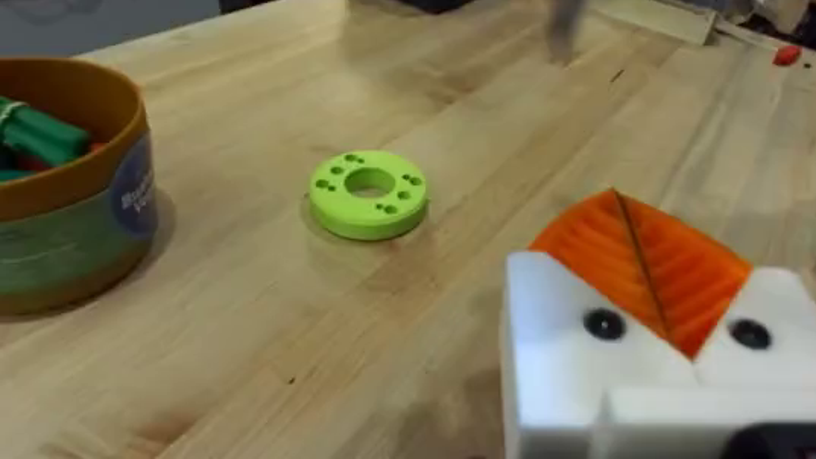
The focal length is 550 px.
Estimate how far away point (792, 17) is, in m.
1.484
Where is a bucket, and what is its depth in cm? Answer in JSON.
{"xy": [79, 222], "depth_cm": 28.9}
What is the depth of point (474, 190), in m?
0.462
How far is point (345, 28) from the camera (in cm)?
68.4
